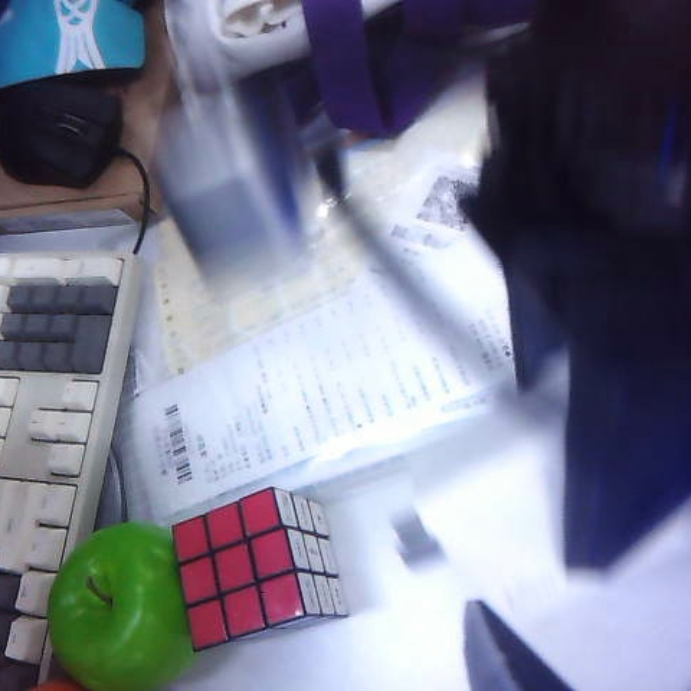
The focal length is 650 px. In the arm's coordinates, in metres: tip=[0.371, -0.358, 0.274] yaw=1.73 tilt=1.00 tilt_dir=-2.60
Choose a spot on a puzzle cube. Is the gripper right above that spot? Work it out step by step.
Puzzle cube: at (255, 557)
Where the gripper would land: (525, 623)
Gap right in the picture ≈ -0.100 m
Gap up in the picture ≈ 0.024 m
Picture right, in the arm's axes = (cos(yaw), sin(yaw)) = (cos(1.73), sin(1.73)) = (-0.159, 0.987)
Picture up, in the arm's axes = (-sin(yaw), cos(yaw)) = (-0.987, -0.159)
Move = gap right × picture right + gap up × picture up = -0.100 × (-0.159, 0.987) + 0.024 × (-0.987, -0.159) = (-0.008, -0.103) m
Goal = tip + move = (0.371, -0.358) + (-0.008, -0.103) = (0.363, -0.461) m
Distance to move = √((-0.008)² + (-0.103)²) = 0.103 m
Lined up (within 0.02 m)? 0.103 ≥ 0.02, so no
